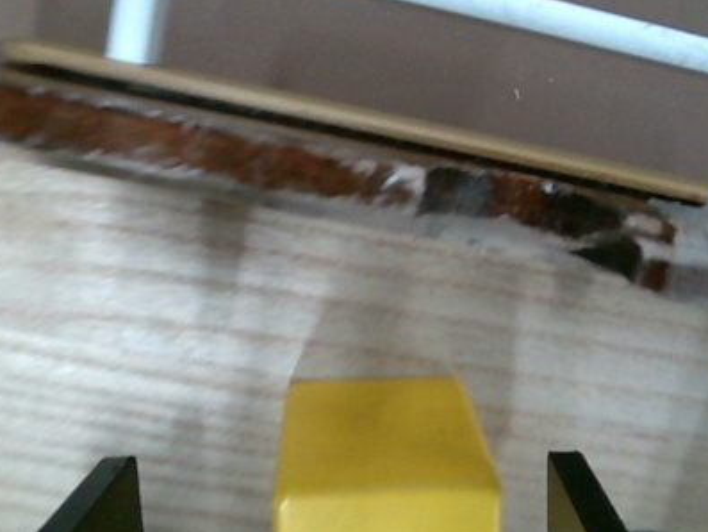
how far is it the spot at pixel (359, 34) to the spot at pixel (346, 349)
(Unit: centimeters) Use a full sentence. The estimated distance from the spot at pixel (346, 349) to the spot at pixel (359, 34) is 14.1 cm.
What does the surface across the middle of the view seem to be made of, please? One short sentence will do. It seems to be made of wood or a wood-effect laminate.
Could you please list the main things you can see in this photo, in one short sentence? I can see a yellow block, two dark gripper fingers, a pale streaked surface with a worn reddish-brown edge, and white bars at the top.
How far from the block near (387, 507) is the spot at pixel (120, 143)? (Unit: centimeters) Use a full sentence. In the real scene, the spot at pixel (120, 143) and the block near (387, 507) are separated by 8.9 cm, point to point.
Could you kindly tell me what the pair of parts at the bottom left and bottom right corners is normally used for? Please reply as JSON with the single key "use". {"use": "gripping and holding objects"}
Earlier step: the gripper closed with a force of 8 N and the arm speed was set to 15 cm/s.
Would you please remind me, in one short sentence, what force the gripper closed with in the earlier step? The gripper closed with a force of 8 N.
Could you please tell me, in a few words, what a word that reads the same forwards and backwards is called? A palindrome.
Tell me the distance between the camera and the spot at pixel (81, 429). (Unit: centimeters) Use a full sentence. Seen from the camera, the spot at pixel (81, 429) lies at a depth of 19.4 cm.
